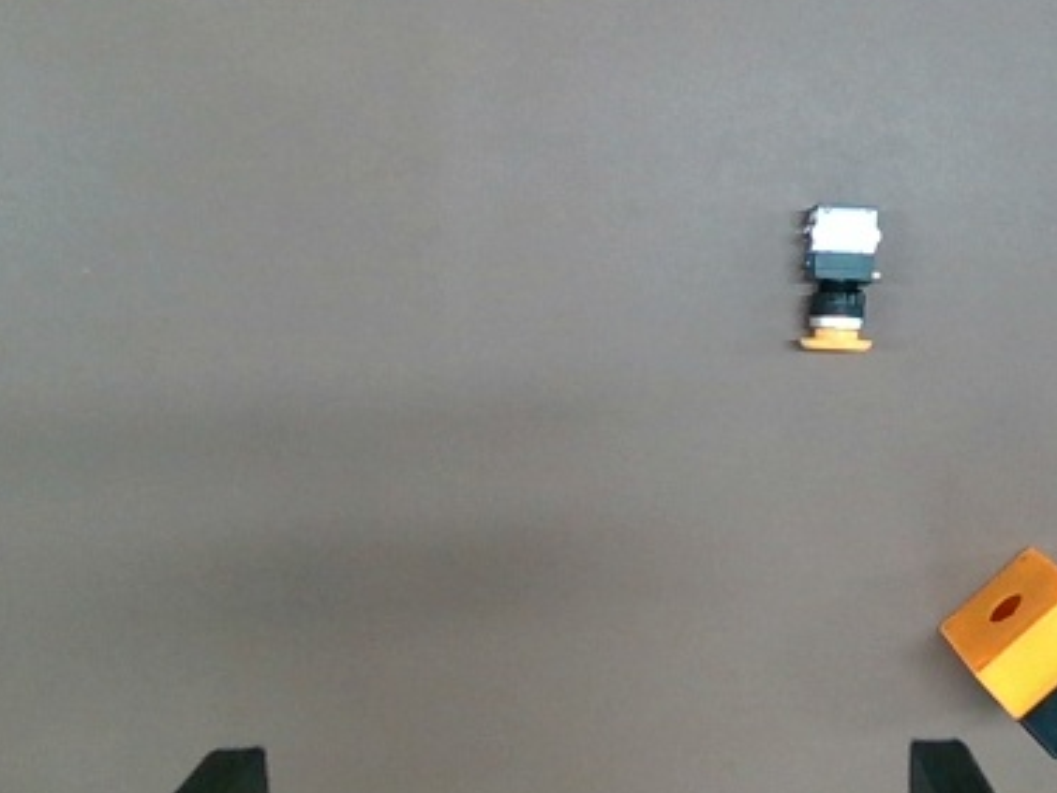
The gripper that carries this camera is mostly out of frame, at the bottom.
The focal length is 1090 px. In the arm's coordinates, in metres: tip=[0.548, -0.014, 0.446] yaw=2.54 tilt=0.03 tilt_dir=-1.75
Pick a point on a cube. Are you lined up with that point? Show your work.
Cube: at (1041, 650)
Going straight down, the gripper lands at: (644, 401)
Error right in the picture: about 0.202 m
Error up in the picture: about -0.123 m
Picture right, in the arm's axes = (cos(yaw), sin(yaw)) = (cos(2.54), sin(2.54)) = (-0.824, 0.566)
Picture up, in the arm's axes = (-sin(yaw), cos(yaw)) = (-0.566, -0.824)
Move = error right * picture right + error up * picture up = 0.202 * (-0.824, 0.566) + (-0.123) * (-0.566, -0.824) = (-0.097, 0.216) m
Goal = tip + move = (0.548, -0.014) + (-0.097, 0.216) = (0.451, 0.202) m
Distance to move = sqrt((-0.097)^2 + 0.216^2) = 0.237 m
Lined up (within 0.02 m)? 0.237 >= 0.02, so no
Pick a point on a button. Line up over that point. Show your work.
Button: at (839, 279)
Going straight down, the gripper lands at: (644, 401)
Error right in the picture: about 0.104 m
Error up in the picture: about 0.067 m
Picture right, in the arm's axes = (cos(yaw), sin(yaw)) = (cos(2.54), sin(2.54)) = (-0.824, 0.566)
Picture up, in the arm's axes = (-sin(yaw), cos(yaw)) = (-0.566, -0.824)
Move = error right * picture right + error up * picture up = 0.104 * (-0.824, 0.566) + 0.067 * (-0.566, -0.824) = (-0.124, 0.004) m
Goal = tip + move = (0.548, -0.014) + (-0.124, 0.004) = (0.424, -0.010) m
Distance to move = sqrt((-0.124)^2 + 0.004^2) = 0.124 m
Lined up to begin with (within 0.02 m)? 0.124 >= 0.02, so no
